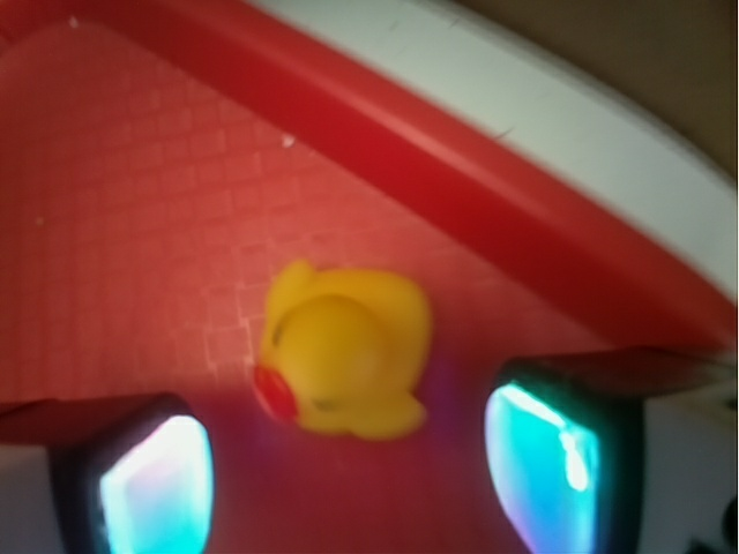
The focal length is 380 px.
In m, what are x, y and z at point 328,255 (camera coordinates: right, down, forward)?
(-0.005, -0.006, 0.091)

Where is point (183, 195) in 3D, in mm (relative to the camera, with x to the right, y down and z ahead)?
(-43, -22, 95)

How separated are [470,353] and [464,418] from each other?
14 mm

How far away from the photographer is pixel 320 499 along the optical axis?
8.1cm

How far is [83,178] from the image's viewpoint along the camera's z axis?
98mm

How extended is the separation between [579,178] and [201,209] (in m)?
0.095

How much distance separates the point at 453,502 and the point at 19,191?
0.137 meters

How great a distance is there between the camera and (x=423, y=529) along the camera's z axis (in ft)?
0.260

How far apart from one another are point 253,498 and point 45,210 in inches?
3.60

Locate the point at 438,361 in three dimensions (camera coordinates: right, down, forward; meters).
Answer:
(0.020, 0.018, 0.085)

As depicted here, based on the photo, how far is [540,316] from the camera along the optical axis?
86 millimetres

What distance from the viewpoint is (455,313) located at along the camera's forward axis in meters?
0.087

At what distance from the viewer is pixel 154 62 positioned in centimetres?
10.2

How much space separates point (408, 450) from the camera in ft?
0.270

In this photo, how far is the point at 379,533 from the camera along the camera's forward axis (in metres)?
0.079

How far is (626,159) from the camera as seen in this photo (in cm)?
9.3

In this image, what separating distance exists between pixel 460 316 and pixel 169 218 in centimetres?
7.5

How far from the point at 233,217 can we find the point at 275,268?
0.017 meters
